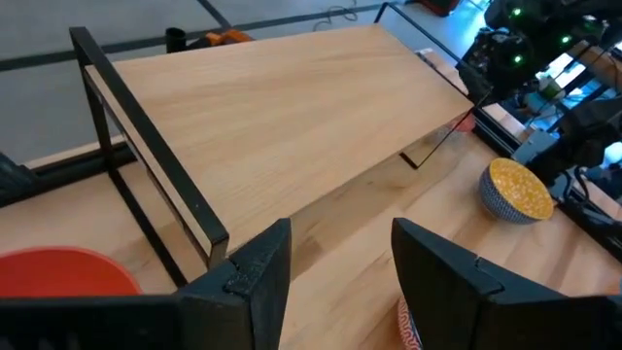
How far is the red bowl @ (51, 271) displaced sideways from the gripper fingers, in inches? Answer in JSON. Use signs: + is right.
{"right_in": -8.9}
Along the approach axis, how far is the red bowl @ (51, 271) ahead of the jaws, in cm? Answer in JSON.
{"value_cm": 11.7}
